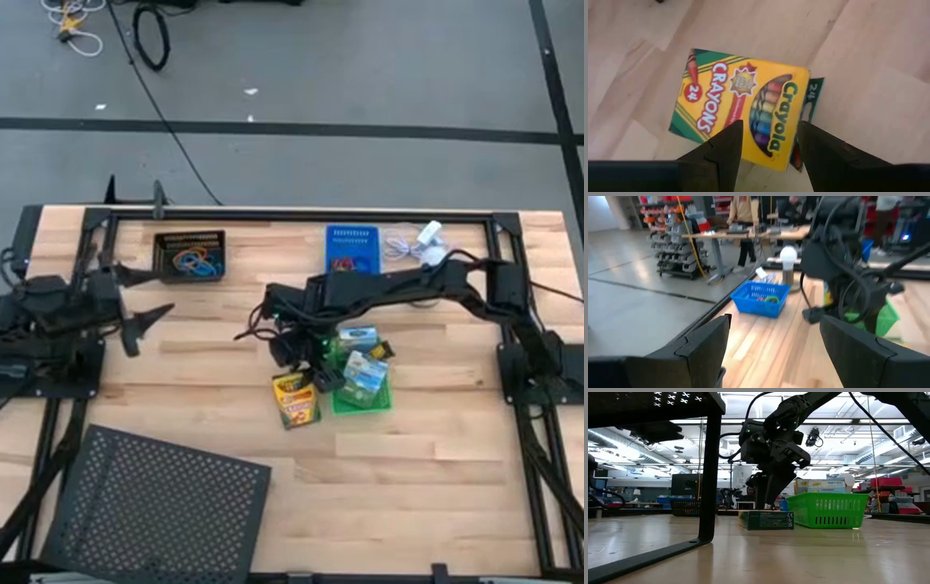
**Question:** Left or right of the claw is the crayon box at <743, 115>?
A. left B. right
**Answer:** A

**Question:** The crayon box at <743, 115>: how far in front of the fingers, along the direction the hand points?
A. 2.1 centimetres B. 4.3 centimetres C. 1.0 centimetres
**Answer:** C

